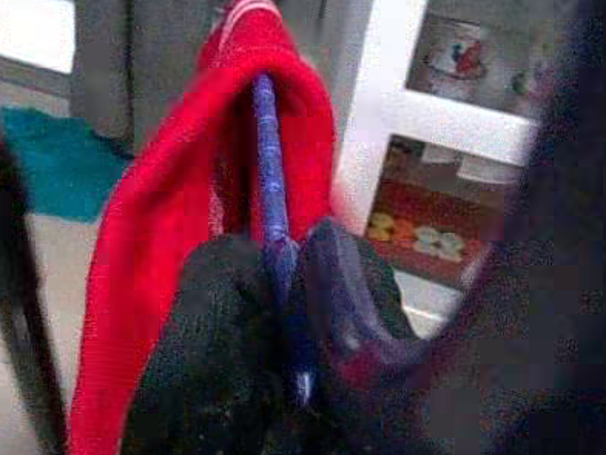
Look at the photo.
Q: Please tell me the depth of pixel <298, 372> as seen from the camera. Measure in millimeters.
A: ~71 mm
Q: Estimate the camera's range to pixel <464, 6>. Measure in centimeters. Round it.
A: ~74 cm
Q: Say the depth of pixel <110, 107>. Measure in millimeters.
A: ~1131 mm
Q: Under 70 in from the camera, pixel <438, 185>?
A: Yep
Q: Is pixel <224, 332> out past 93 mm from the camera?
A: Nope
